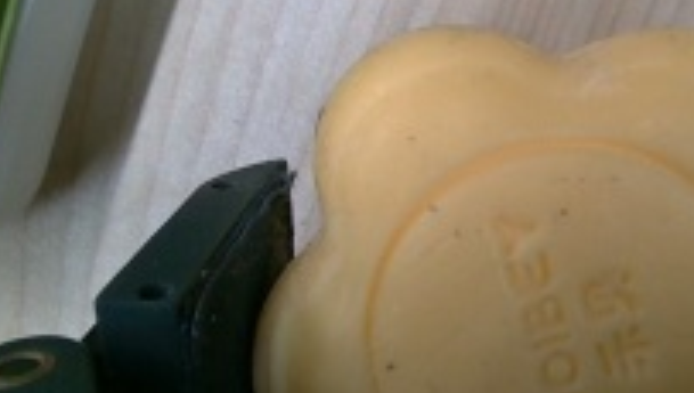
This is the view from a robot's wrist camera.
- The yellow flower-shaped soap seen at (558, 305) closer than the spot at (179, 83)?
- Yes.
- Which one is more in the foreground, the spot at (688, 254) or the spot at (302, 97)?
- The spot at (688, 254) is nearer the lens.
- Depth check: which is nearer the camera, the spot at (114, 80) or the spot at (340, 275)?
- The spot at (340, 275) is closer to the camera.
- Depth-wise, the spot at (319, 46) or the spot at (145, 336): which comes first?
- I'd say the spot at (145, 336).
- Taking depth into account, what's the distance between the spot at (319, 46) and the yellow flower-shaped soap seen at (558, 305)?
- I get 75 mm.
